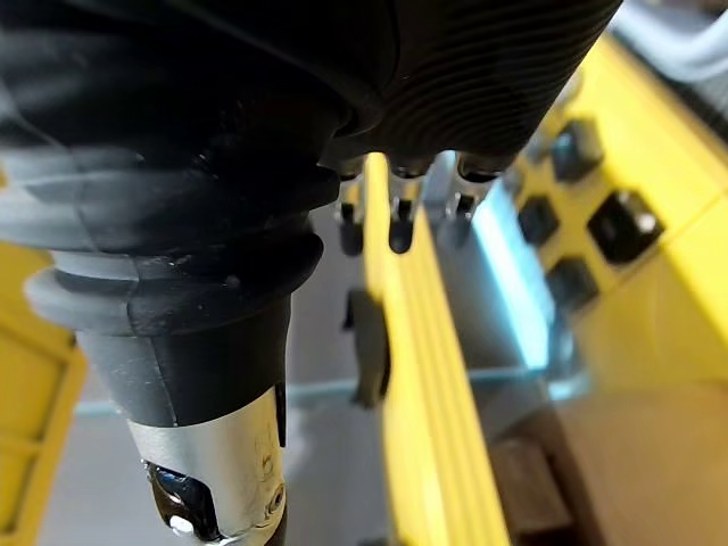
[INFO] viewer distance to the spot at pixel (35, 85): 3.9 cm.
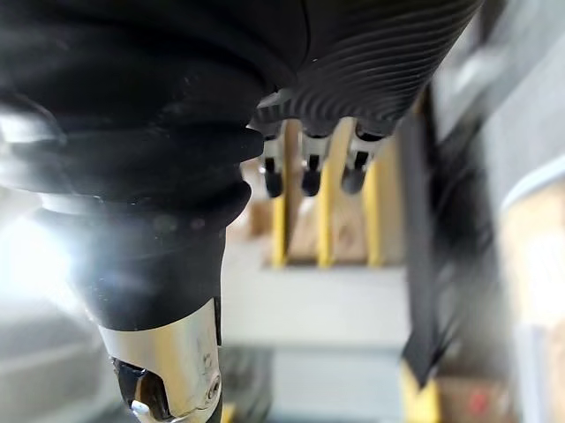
[INFO] viewer distance to the spot at pixel (175, 207): 6.2 cm.
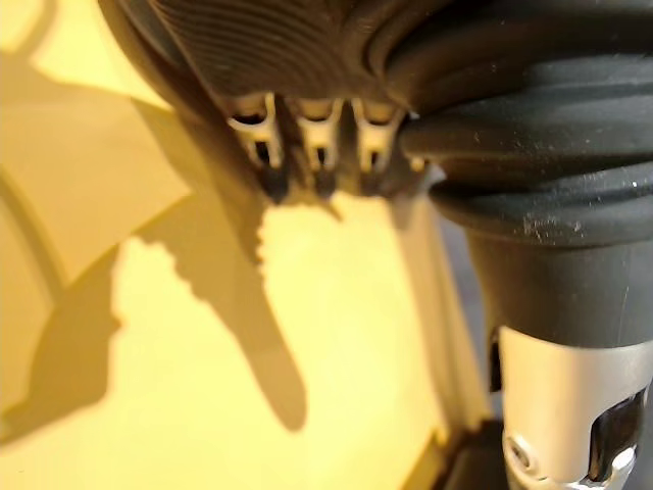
[INFO] viewer distance to the spot at pixel (87, 285): 8.0 cm.
